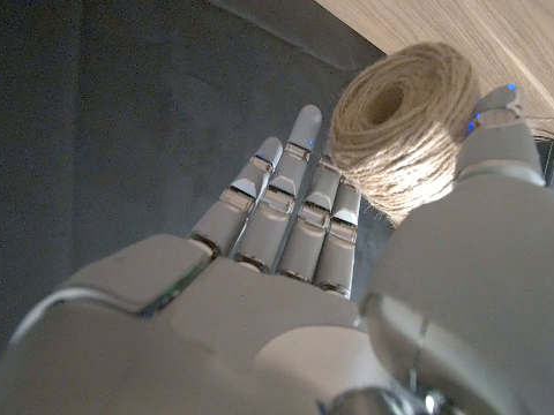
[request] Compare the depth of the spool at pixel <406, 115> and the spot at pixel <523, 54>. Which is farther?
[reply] spot at pixel <523, 54>
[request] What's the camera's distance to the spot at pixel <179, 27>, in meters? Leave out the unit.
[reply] 0.364
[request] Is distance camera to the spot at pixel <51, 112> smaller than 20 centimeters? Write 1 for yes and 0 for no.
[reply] 0
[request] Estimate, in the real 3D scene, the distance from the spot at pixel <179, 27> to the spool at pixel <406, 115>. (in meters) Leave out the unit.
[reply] 0.371
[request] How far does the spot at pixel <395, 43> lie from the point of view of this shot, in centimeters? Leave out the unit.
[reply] 45.6
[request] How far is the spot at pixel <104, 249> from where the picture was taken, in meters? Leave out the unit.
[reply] 0.376
